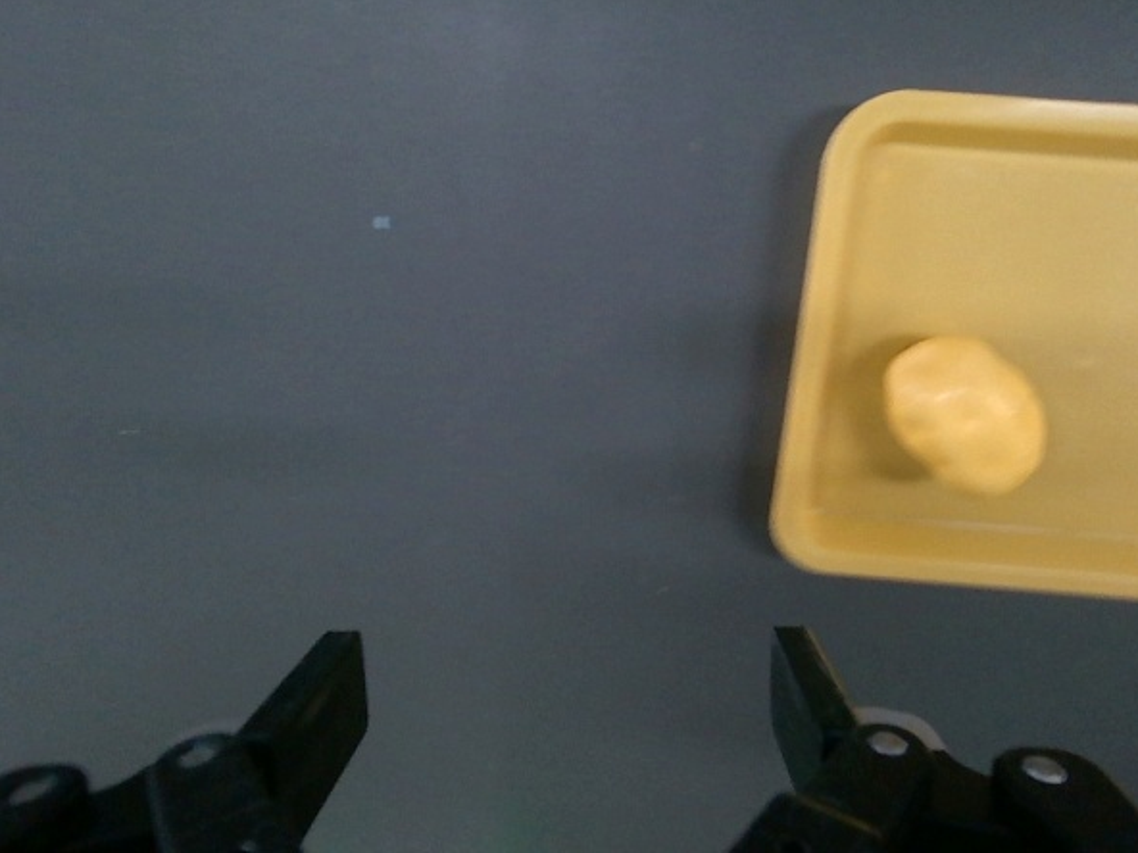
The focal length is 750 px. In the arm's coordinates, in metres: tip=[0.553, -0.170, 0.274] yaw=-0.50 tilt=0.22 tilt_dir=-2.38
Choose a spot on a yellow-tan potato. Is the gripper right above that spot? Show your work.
Yellow-tan potato: pixel (964, 410)
Going straight down, the gripper lands at: (630, 367)
Offset right in the picture ~ 0.170 m
Offset up in the picture ~ -0.009 m
Picture right, in the arm's axes = (cos(yaw), sin(yaw)) = (cos(-0.50), sin(-0.50)) = (0.878, -0.479)
Picture up, in the arm's axes = (-sin(yaw), cos(yaw)) = (0.479, 0.878)
Move = offset right * picture right + offset up * picture up = 0.170 * (0.878, -0.479) + (-0.009) * (0.479, 0.878) = (0.145, -0.089) m
Target = tip + move = (0.553, -0.170) + (0.145, -0.089) = (0.698, -0.259) m
Distance to move = sqrt(0.145**2 + (-0.089)**2) = 0.170 m
Lined up (within 0.02 m)? 0.170 >= 0.02, so no
